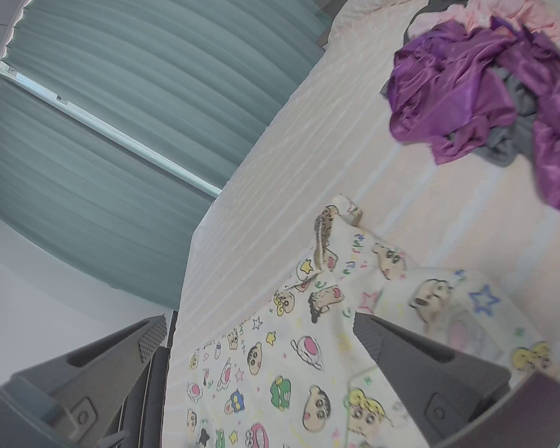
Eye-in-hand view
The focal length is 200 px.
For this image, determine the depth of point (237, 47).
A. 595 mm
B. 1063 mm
B
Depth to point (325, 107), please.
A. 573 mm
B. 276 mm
A
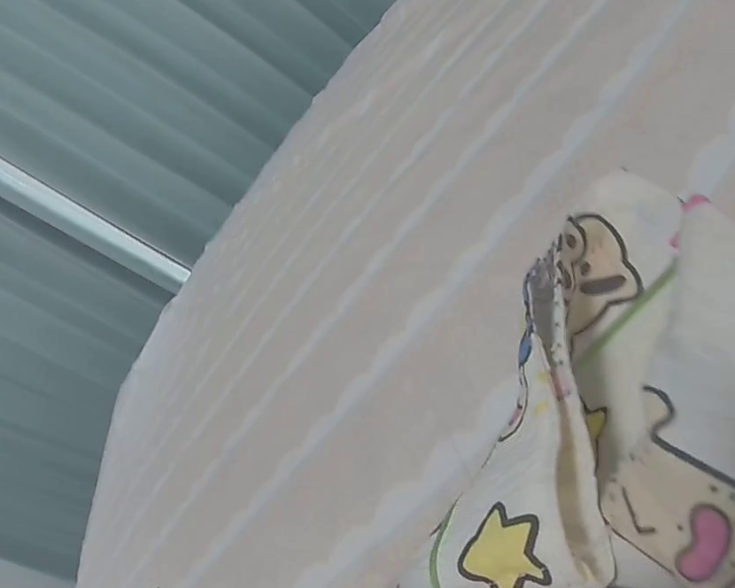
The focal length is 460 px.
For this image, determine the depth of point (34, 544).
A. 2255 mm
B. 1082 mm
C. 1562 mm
C
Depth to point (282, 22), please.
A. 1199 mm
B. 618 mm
A
